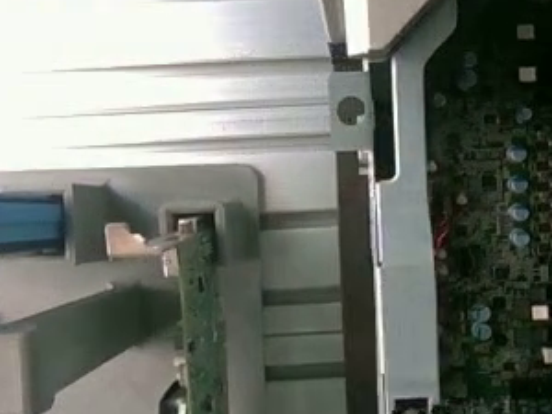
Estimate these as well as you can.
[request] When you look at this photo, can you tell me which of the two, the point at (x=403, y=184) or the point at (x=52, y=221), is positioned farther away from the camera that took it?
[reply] The point at (x=52, y=221)
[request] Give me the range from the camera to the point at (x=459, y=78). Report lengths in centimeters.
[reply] Approximately 34.6 centimeters
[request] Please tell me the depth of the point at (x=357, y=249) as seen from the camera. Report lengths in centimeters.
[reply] Approximately 35.9 centimeters
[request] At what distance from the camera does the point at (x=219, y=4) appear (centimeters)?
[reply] Approximately 38.4 centimeters
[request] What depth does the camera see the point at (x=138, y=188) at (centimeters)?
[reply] Approximately 38.7 centimeters
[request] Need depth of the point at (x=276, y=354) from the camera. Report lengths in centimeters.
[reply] Approximately 38.1 centimeters
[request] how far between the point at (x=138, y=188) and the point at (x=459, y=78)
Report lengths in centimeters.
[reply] Approximately 17.1 centimeters
